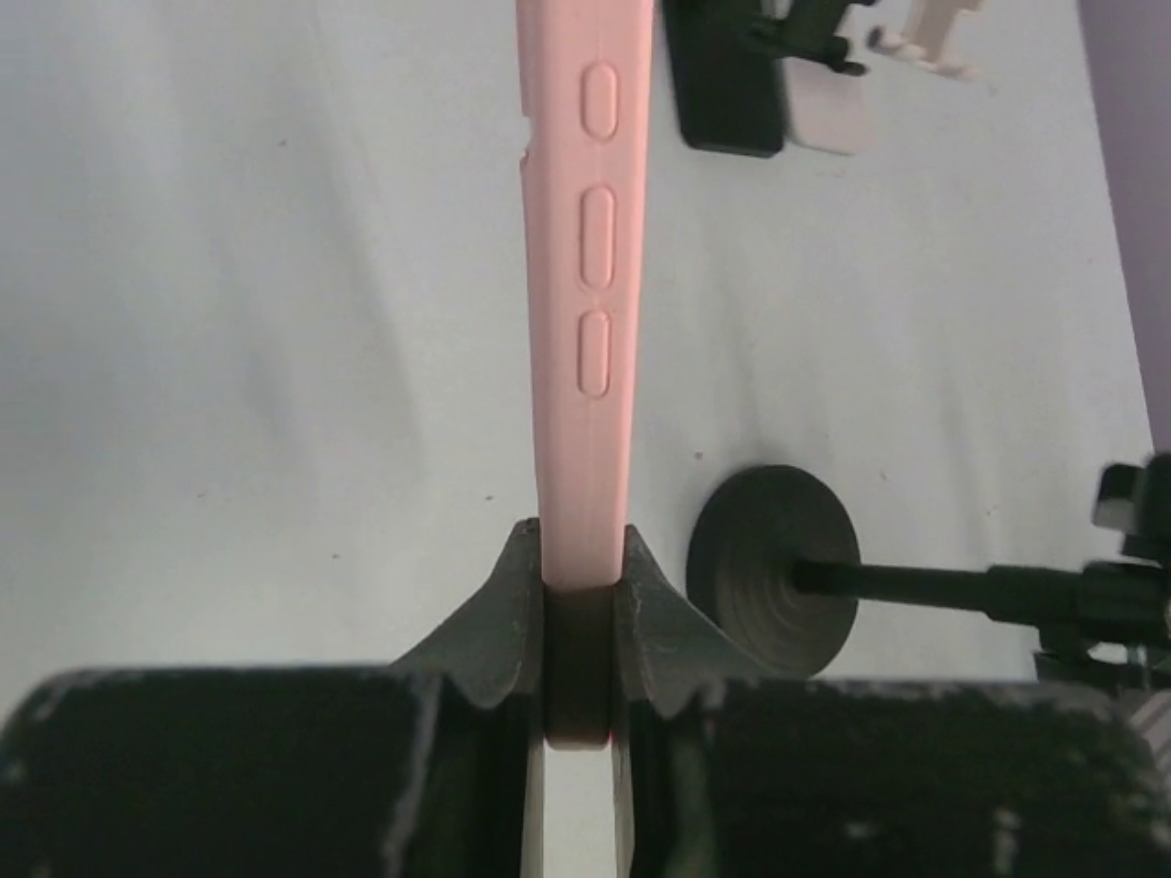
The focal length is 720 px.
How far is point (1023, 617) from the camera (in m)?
0.26
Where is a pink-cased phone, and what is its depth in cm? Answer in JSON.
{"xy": [582, 46], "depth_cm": 7.1}
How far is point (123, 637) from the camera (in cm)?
22.2
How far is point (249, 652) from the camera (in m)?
0.24
